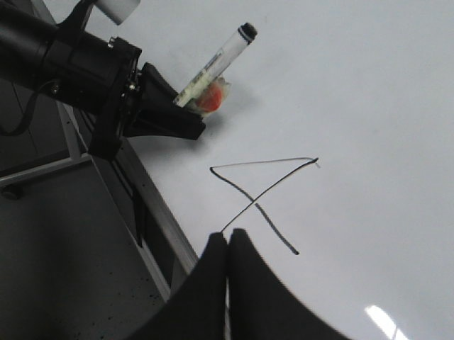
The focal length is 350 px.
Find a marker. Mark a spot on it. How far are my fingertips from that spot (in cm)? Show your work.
Where the fingertips would meet: pixel (231, 256), depth ≈ 11.7 cm
Marker: pixel (245, 35), depth ≈ 26.4 cm
Forward = object depth - fingertip depth = 26.4 - 11.7 = 14.7 cm
Right of the fingertips ≈ 1.1 cm
Down from the fingertips ≈ -12.9 cm
Total distance = √(forward² + right² + down²) = √(14.7² + 1.1² + (-12.9)²) = 19.6 cm
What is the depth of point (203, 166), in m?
0.376
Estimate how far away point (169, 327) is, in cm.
6.4
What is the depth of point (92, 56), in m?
0.274
